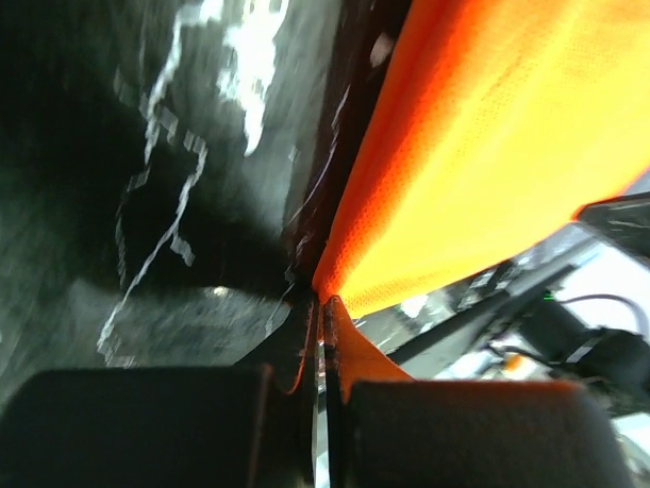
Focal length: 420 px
**how far away is pixel column 623, row 9 from the camera in this shot
Report lengths in centimeters.**
12 cm.

**What distance is pixel column 44, row 47 from the camera at? Report lengths in centimeters.**
5 cm.

**Is pixel column 240, row 335 at less than 7 cm from the camera? Answer yes or no.**
No.

